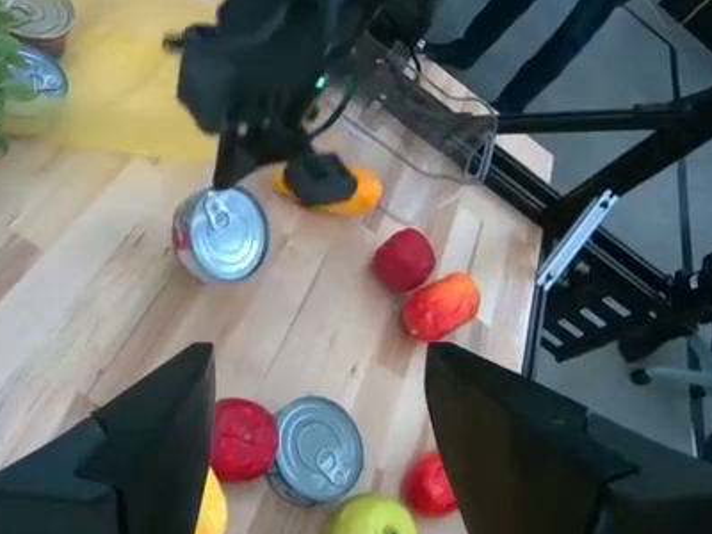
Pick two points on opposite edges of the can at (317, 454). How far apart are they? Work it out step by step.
Physical span ≈ 9.0 cm
Edge pixels: (309, 506), (326, 399)
Span in the image = sqrt((326 - 309)^2 + (506 - 399)^2) = 108 px
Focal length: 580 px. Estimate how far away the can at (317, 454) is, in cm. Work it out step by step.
Depth = focal length * physical span / span in the image = 580 * 9.0 / 108 = 48.3 cm
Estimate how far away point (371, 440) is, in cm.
54.3
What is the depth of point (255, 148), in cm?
42.5
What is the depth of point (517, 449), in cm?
7.5
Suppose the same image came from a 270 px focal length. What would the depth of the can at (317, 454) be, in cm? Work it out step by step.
Depth = focal length * physical span / span in the image = 270 * 9.0 / 108 = 22.5 cm
